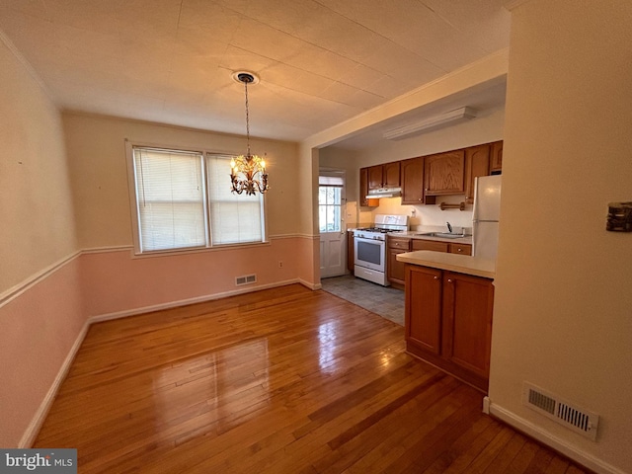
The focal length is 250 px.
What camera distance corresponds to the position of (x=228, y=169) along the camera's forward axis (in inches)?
163

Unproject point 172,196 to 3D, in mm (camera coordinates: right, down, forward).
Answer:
(-2095, -598, 3717)

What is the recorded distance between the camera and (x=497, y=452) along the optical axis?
1.49 meters

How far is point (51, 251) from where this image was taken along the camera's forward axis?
7.32ft

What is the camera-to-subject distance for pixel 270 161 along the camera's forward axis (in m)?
4.44

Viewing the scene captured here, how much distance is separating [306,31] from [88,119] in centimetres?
310

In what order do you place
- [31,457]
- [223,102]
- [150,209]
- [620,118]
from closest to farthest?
[620,118] → [31,457] → [223,102] → [150,209]

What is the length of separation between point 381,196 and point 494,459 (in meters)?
4.22

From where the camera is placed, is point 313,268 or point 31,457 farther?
point 313,268

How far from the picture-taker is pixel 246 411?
182cm

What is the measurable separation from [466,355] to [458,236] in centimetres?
244

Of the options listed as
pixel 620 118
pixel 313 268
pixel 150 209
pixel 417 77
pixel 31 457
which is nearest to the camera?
pixel 620 118

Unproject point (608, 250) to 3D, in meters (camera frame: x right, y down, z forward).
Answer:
(1.46, 0.07, 1.27)

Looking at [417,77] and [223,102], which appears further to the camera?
[223,102]

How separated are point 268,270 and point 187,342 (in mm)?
1957

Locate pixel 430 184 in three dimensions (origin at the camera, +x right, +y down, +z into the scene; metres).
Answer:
(1.90, -0.88, 4.25)

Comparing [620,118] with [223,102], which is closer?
[620,118]

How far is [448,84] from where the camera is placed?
2.27 m

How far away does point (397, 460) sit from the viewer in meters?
1.44

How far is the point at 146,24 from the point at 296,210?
3371 mm

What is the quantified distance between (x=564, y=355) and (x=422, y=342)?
107cm

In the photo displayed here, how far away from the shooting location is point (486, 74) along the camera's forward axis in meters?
2.01

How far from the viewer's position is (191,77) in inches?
89.4
